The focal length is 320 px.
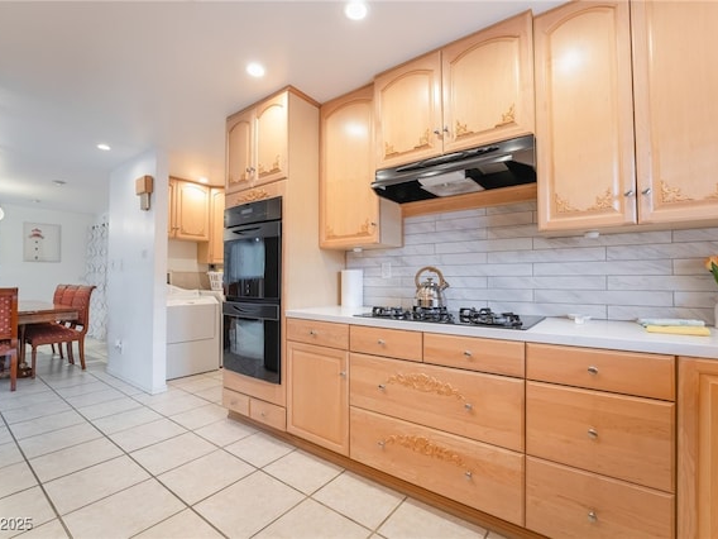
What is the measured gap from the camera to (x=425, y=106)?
73.9 inches

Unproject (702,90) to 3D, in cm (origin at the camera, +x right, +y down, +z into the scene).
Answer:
(133, -69, 123)

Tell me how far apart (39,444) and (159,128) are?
8.20 ft

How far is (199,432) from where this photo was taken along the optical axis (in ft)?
7.70

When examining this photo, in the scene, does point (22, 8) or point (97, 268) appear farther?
point (97, 268)

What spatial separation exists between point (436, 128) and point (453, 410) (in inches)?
58.4

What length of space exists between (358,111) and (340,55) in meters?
0.39

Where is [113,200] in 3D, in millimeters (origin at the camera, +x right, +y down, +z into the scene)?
(-2877, -806, 3865)

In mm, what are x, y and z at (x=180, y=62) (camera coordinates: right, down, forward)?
(-1082, -1252, 1991)

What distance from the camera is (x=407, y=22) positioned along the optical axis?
166 centimetres

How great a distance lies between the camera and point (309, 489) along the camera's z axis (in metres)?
1.71

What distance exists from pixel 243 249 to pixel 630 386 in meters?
2.29

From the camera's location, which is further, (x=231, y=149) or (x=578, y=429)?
(x=231, y=149)

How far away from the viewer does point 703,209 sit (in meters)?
1.23

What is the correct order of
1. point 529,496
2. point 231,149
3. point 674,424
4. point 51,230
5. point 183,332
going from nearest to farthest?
point 674,424, point 529,496, point 231,149, point 183,332, point 51,230

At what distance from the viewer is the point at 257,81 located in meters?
2.19

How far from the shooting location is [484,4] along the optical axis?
1.54 meters

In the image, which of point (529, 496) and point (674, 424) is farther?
point (529, 496)

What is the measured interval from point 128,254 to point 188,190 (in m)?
1.18

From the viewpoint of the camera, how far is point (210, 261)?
4.49 meters

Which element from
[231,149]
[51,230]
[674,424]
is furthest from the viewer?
[51,230]

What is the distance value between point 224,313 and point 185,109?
161cm

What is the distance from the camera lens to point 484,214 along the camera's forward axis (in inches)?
79.6
